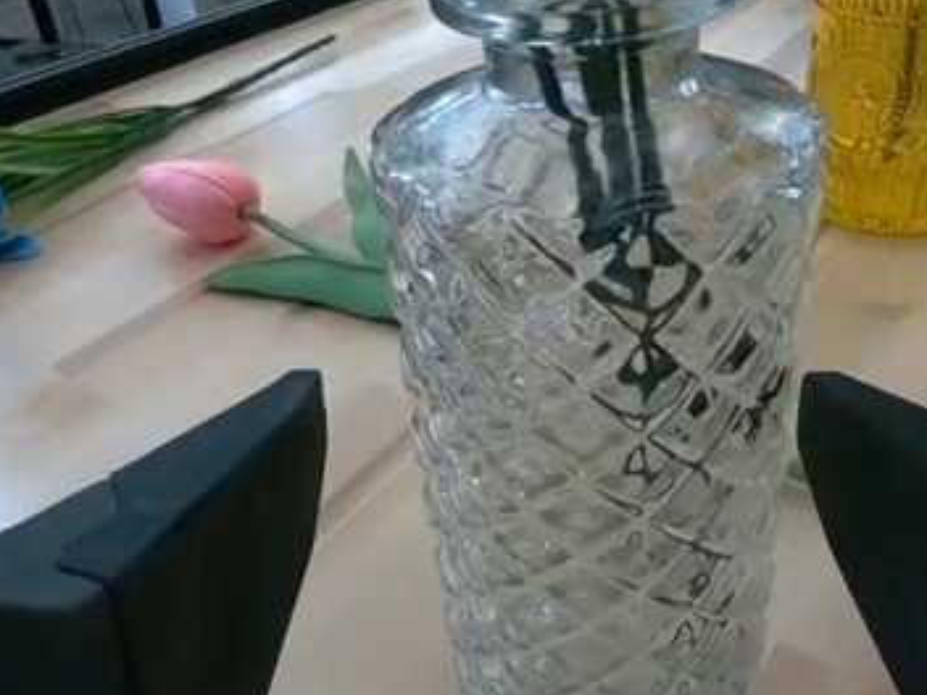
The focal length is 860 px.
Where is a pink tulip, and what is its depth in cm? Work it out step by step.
Pixel: (198, 193)
Edges: (148, 202), (256, 202)
Span in pixels = 256 − 148 = 108 px
Actual span ≈ 4.0 cm
Distance = focal length × actual span ÷ span in pixels = 860 × 4.0 ÷ 108 = 31.9 cm
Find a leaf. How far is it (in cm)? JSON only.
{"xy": [304, 277], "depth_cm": 28.8}
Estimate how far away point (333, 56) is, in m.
0.527
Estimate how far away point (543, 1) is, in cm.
9.4
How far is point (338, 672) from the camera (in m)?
0.169
